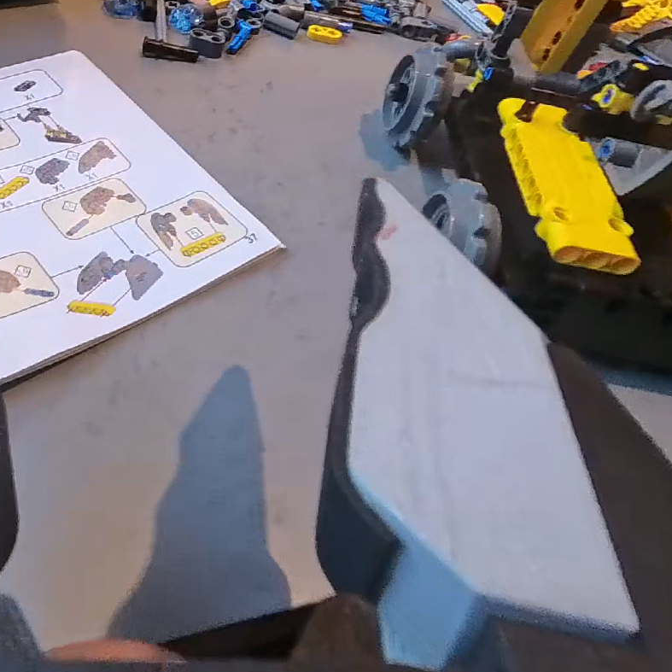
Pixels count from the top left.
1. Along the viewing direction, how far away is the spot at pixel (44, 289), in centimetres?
About 18.0 cm
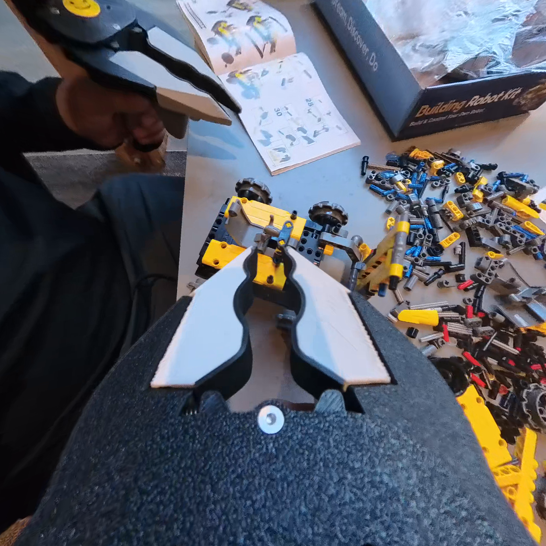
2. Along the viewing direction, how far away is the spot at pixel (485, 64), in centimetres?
About 28.0 cm
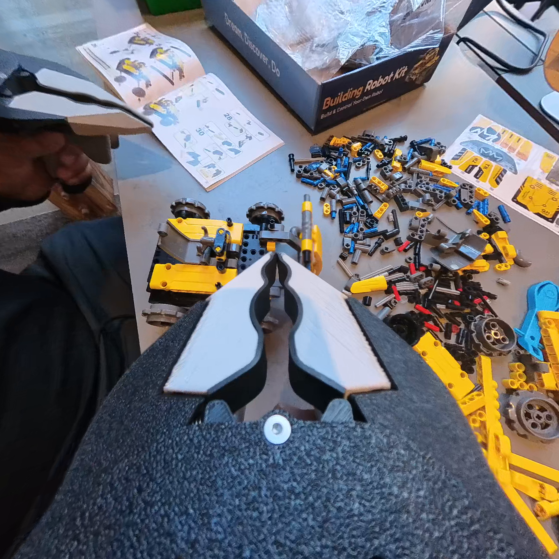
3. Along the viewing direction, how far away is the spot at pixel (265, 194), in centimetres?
About 28.6 cm
